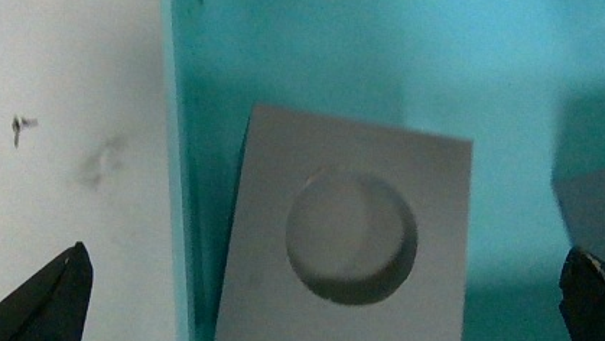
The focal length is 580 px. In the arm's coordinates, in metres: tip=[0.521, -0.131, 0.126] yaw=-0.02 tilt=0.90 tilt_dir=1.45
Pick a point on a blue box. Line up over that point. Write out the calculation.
Blue box: at (527, 7)
Going straight down, the gripper lands at: (241, 302)
Offset right in the picture ≈ 0.174 m
Offset up in the picture ≈ 0.177 m
Picture right, in the arm's axes = (cos(yaw), sin(yaw)) = (cos(-0.02), sin(-0.02)) = (1.000, -0.020)
Picture up, in the arm's axes = (-sin(yaw), cos(yaw)) = (0.020, 1.000)
Move = offset right · picture right + offset up · picture up = 0.174 · (1.000, -0.020) + 0.177 · (0.020, 1.000) = (0.178, 0.174) m
Goal = tip + move = (0.521, -0.131) + (0.178, 0.174) = (0.699, 0.043) m
Length of the move = √(0.178² + 0.174²) = 0.249 m
Lined up already (within 0.02 m)? 0.249 ≥ 0.02, so no
